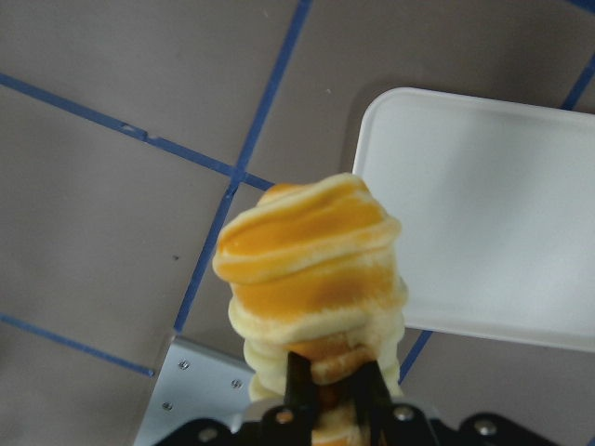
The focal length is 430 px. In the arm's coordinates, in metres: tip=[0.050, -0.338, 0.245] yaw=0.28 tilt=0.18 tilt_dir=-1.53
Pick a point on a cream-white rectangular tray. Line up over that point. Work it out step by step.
Cream-white rectangular tray: pixel (486, 180)
Spot straight below the gripper: (331, 378)
Gap right in the picture ≈ 0.144 m
Gap up in the picture ≈ 0.025 m
Picture right, in the arm's axes = (cos(yaw), sin(yaw)) = (cos(0.28), sin(0.28)) = (0.961, 0.276)
Picture up, in the arm's axes = (-sin(yaw), cos(yaw)) = (-0.276, 0.961)
Move = gap right * picture right + gap up * picture up = 0.144 * (0.961, 0.276) + 0.025 * (-0.276, 0.961) = (0.131, 0.064) m
Target = tip + move = (0.050, -0.338) + (0.131, 0.064) = (0.181, -0.274) m
Length of the move = sqrt(0.131^2 + 0.064^2) = 0.146 m
Lined up before moving (within 0.02 m)? 0.146 >= 0.02, so no
